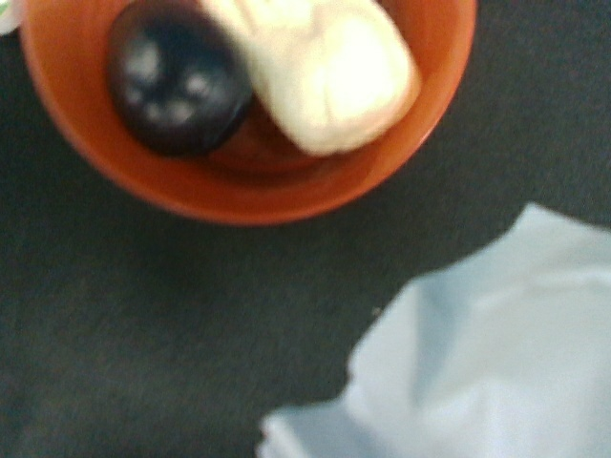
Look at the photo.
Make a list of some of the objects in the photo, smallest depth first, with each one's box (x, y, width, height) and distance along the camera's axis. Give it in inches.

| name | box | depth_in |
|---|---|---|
| dark purple plum | [106, 0, 146, 156] | 6.4 |
| pale yellow food item | [200, 0, 221, 156] | 6.6 |
| orange bowl | [21, 0, 455, 224] | 7.7 |

